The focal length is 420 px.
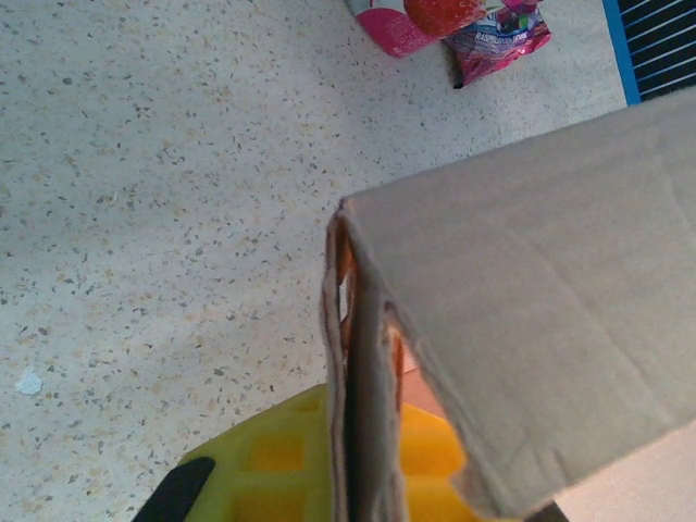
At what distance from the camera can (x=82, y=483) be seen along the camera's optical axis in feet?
0.544

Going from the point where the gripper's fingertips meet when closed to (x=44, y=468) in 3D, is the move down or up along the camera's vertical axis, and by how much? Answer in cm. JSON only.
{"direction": "down", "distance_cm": 4.5}

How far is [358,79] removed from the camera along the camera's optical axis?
27.3cm

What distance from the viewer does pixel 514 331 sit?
0.047 meters

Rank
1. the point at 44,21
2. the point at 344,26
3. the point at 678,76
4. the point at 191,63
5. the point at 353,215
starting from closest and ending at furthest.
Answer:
the point at 353,215
the point at 44,21
the point at 191,63
the point at 344,26
the point at 678,76

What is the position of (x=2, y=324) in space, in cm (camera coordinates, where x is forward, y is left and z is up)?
(15.7, 13.0, -2.4)

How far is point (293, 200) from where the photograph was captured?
23.5cm

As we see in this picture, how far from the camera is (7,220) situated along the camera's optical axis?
161mm

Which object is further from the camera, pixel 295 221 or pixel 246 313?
pixel 295 221

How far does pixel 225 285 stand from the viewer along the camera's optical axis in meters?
0.208

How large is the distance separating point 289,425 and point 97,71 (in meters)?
0.188

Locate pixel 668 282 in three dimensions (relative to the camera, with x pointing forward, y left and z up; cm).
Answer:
(5.0, -3.8, -0.3)

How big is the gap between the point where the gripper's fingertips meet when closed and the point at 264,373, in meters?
0.131

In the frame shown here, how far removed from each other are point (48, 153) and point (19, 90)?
0.026 m

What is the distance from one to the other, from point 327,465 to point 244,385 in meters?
0.158

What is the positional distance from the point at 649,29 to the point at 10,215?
71.8 centimetres

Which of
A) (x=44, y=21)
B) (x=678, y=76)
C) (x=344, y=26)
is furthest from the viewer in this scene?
(x=678, y=76)

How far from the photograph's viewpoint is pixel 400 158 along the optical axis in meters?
0.288

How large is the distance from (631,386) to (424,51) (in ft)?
1.049

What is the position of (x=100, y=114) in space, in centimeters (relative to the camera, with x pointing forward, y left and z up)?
(18.4, 10.9, 6.4)

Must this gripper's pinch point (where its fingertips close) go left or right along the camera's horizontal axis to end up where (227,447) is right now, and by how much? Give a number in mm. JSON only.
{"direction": "left", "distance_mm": 20}

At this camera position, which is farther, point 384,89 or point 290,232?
point 384,89

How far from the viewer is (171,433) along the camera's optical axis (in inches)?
7.35

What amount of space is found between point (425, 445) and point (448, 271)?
0.035 metres

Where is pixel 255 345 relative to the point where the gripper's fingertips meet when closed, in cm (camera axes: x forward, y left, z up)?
(12.0, 4.8, -0.9)

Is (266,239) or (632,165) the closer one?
(632,165)

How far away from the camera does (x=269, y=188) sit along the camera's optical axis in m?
0.228
